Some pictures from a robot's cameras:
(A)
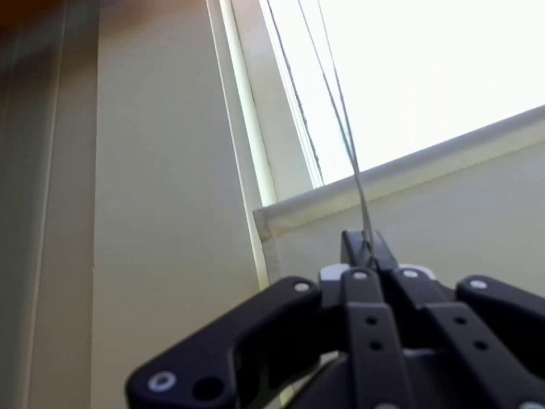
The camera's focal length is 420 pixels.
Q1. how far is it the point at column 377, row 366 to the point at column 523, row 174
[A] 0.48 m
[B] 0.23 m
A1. [B] 0.23 m

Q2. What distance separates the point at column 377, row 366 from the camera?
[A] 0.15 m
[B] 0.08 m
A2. [B] 0.08 m

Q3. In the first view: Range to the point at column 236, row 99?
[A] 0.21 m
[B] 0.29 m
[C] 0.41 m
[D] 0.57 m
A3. [C] 0.41 m

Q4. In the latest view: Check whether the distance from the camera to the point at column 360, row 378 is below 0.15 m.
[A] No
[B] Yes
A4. [B] Yes

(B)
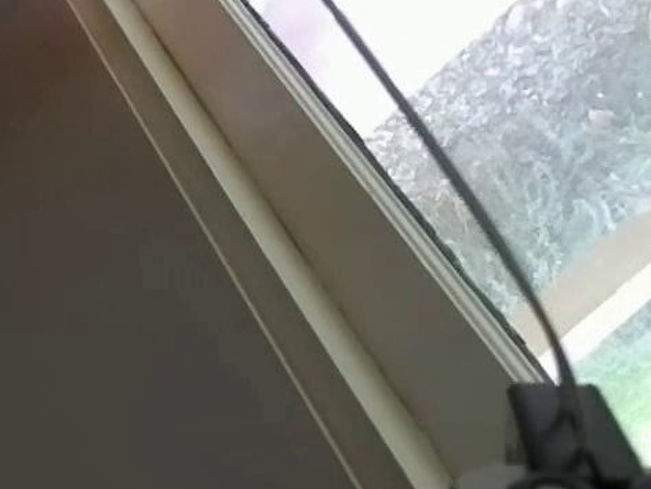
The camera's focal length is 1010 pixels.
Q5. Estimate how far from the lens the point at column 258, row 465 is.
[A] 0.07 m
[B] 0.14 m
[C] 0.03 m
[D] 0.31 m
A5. [D] 0.31 m

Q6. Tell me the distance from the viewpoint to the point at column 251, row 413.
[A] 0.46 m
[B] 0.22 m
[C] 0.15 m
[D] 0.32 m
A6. [D] 0.32 m

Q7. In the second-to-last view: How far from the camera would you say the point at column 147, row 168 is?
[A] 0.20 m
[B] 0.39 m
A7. [B] 0.39 m

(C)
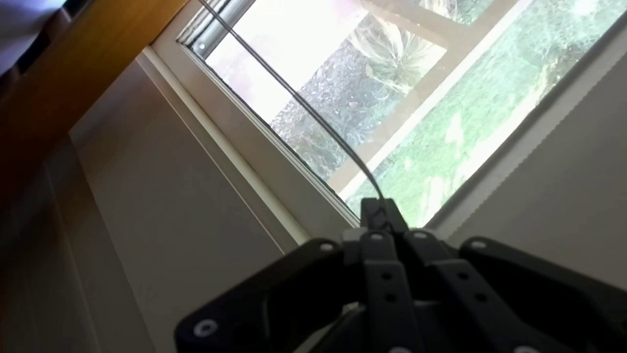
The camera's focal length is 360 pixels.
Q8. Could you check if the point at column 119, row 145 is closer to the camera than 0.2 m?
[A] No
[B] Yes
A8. [A] No

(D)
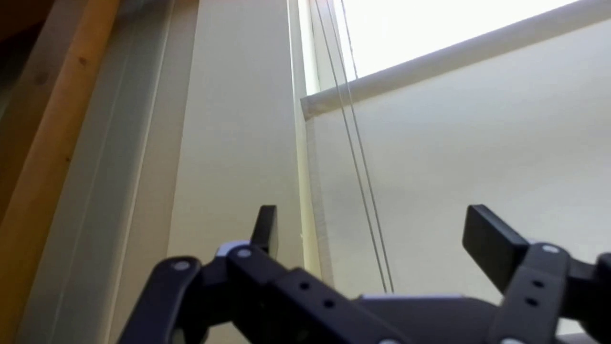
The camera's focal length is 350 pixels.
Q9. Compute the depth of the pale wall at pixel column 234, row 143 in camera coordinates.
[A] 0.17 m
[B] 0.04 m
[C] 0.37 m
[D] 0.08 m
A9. [C] 0.37 m

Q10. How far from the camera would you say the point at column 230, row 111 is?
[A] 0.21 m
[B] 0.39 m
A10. [B] 0.39 m

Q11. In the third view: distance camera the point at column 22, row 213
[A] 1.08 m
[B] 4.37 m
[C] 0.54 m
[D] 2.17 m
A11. [C] 0.54 m

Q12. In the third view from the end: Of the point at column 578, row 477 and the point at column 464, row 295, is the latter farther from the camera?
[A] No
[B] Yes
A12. [B] Yes

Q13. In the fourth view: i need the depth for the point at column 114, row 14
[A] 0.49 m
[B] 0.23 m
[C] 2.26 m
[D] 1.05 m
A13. [A] 0.49 m

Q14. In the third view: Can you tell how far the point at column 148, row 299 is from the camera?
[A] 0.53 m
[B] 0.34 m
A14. [B] 0.34 m

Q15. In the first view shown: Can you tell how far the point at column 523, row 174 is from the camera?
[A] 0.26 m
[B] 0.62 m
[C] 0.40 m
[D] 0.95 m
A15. [A] 0.26 m

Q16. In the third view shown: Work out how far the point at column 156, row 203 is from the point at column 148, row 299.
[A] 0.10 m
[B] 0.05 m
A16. [A] 0.10 m

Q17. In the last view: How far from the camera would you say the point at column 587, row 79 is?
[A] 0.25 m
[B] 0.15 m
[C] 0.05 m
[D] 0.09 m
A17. [A] 0.25 m

